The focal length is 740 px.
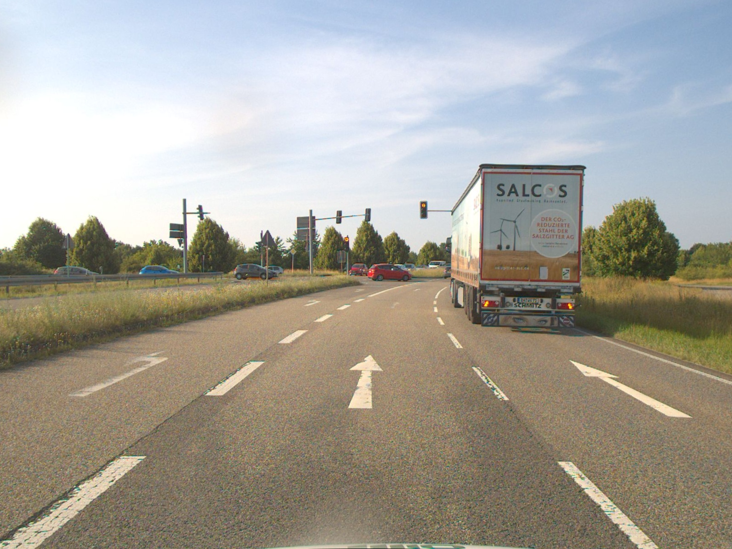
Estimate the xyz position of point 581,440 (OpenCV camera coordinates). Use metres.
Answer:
(1.98, 1.46, 6.79)

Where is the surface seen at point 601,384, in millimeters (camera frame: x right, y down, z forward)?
(3259, 1455, 10211)

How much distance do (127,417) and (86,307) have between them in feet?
32.6

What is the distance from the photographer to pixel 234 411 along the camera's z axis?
7.86 meters

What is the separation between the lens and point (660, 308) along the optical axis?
77.3 feet

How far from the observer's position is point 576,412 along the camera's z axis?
26.7 feet

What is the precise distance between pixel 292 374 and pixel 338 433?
12.4 feet

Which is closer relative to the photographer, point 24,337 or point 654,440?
point 654,440

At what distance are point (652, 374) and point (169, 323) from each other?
463 inches

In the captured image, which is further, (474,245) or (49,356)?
(474,245)

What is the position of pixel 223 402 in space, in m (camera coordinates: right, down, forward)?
(-1.63, 1.40, 8.44)

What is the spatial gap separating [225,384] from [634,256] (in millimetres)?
54395

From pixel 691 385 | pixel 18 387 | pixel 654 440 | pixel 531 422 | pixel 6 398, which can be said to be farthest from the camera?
pixel 691 385

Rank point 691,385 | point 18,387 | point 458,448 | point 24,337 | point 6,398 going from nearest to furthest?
point 458,448, point 6,398, point 18,387, point 691,385, point 24,337

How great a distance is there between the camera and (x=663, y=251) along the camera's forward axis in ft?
197

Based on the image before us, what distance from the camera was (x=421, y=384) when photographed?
991 cm

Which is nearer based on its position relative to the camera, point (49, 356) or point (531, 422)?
point (531, 422)

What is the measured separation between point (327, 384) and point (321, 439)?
9.61 feet

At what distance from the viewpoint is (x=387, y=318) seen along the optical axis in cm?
2247

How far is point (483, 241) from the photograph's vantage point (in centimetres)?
1824

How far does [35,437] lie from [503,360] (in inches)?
317

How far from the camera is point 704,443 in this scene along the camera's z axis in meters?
6.82

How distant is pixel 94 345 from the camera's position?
13966 millimetres
